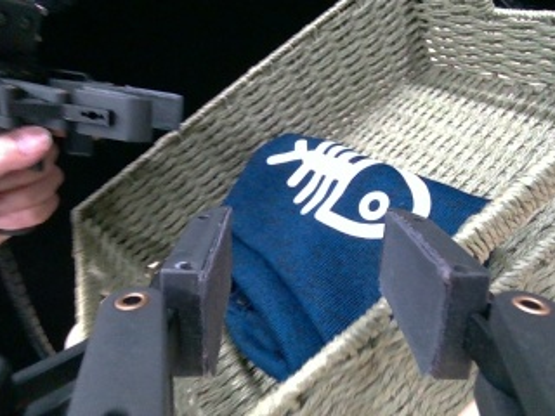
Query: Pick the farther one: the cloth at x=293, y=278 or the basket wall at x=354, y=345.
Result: the cloth
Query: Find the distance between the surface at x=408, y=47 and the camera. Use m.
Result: 0.400 m
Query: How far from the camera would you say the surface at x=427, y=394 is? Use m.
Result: 0.174 m
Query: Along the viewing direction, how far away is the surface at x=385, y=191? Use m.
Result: 0.255 m
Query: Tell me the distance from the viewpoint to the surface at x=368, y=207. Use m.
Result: 0.256 m
